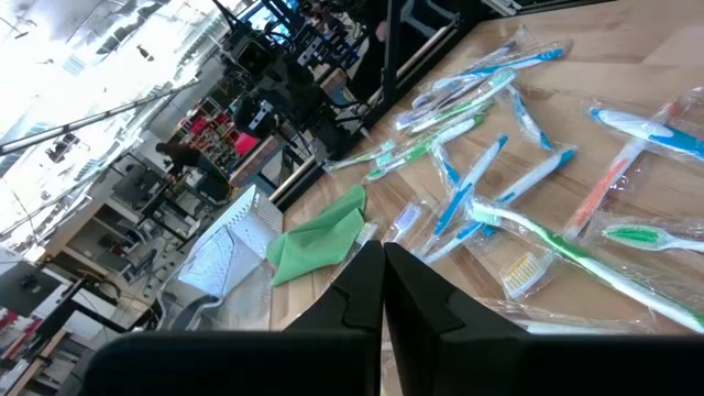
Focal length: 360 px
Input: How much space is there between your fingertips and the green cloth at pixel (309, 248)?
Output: ~39.3 cm
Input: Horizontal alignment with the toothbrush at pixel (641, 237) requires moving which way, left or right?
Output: Right
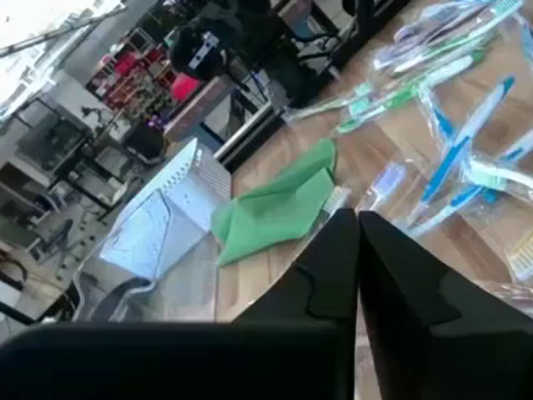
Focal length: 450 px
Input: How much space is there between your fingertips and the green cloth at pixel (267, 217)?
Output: ~39.1 cm
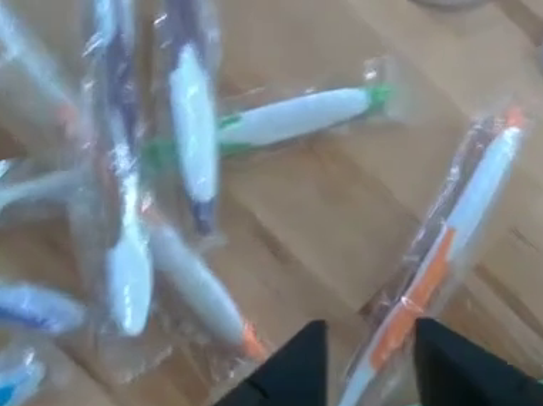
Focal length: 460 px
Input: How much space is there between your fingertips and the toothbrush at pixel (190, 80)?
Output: ~12.1 cm
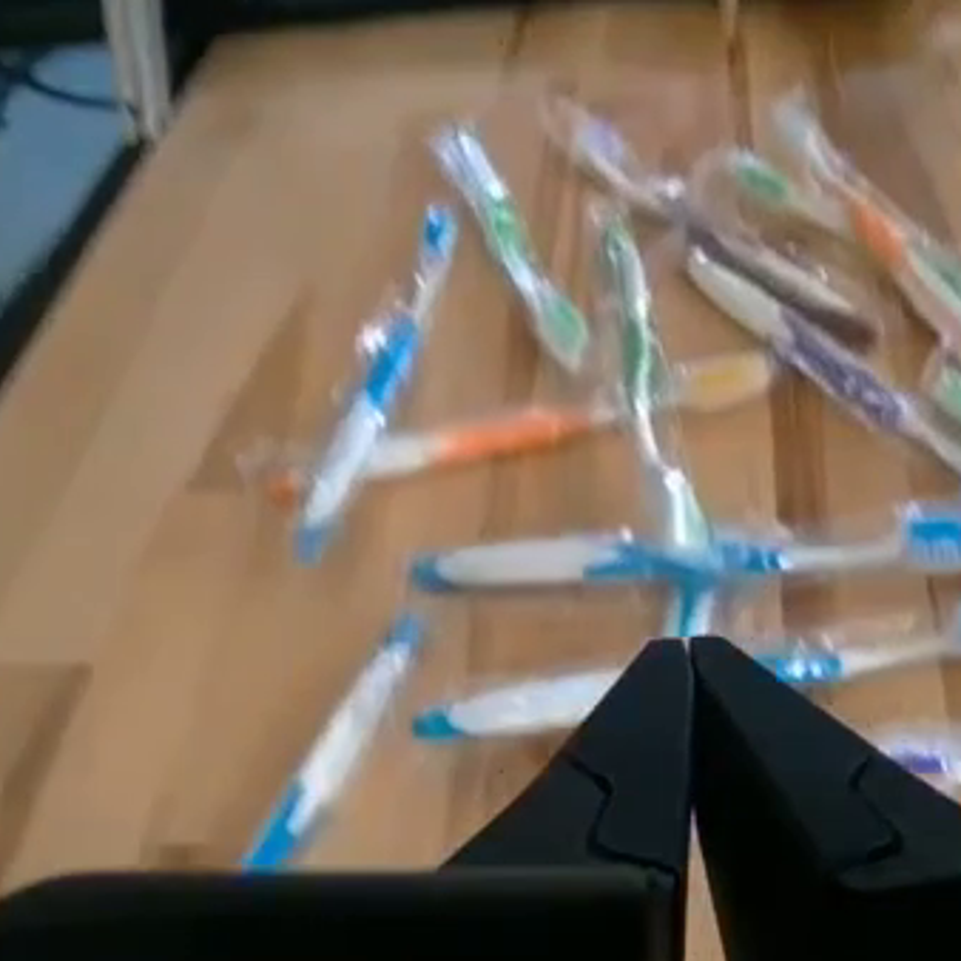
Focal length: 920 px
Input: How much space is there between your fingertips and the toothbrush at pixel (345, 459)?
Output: ~23.4 cm
